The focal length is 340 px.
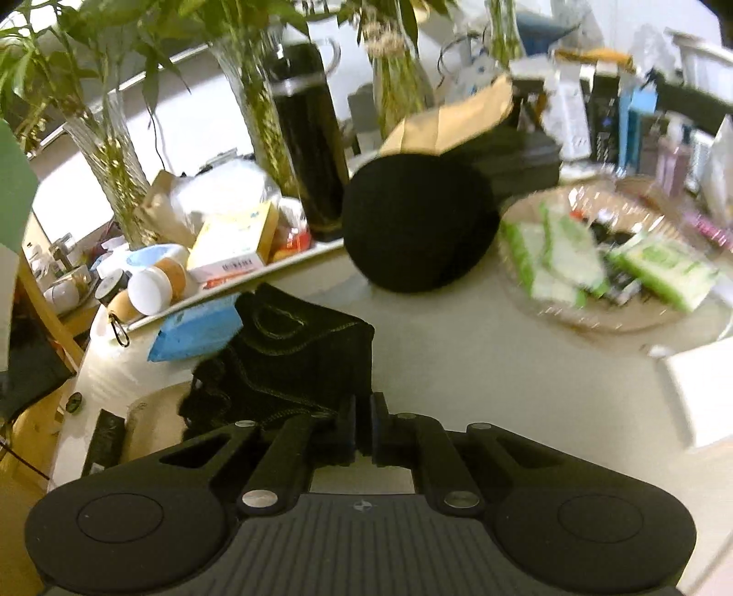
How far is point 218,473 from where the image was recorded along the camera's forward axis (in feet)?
0.202

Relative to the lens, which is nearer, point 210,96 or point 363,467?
point 363,467

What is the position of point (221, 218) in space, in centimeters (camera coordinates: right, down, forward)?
(-19.1, -13.7, 42.4)

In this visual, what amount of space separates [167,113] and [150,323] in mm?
786

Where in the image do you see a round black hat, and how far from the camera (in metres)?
(417,225), 0.264 metres

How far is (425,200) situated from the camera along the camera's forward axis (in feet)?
0.848

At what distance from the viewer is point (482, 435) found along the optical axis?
8.4 centimetres

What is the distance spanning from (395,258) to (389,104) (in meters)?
0.355

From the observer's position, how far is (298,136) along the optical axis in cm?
32.1

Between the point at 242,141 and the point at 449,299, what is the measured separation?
873 millimetres

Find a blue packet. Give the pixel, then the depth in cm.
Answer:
(193, 330), 31.9 cm

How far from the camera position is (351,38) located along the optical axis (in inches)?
29.09

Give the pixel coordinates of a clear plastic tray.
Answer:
[573,317]

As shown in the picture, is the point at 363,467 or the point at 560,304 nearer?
the point at 363,467

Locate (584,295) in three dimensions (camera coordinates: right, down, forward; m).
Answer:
(0.181, -0.020, 0.240)

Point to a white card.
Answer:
[701, 394]

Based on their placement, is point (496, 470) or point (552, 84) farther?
point (552, 84)

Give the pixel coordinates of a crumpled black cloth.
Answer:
(284, 362)

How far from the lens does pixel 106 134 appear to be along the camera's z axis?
0.344 metres

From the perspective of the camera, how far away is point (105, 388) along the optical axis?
30.2 centimetres

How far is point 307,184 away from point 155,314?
9.01 inches

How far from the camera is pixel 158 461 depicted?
0.202ft
